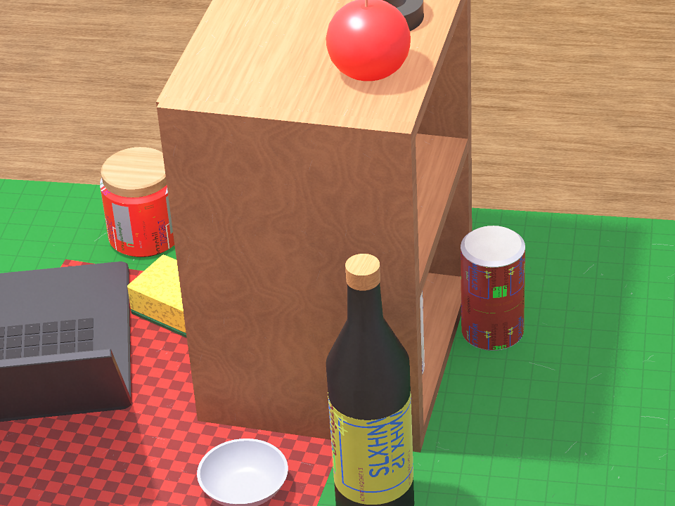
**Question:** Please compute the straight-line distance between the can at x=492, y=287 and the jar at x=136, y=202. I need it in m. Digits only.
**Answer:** 0.42

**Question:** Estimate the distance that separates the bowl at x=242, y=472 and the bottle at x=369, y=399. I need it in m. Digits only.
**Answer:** 0.23

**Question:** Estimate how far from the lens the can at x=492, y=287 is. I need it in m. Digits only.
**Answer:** 1.97

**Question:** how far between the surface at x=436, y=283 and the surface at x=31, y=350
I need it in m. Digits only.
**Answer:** 0.44

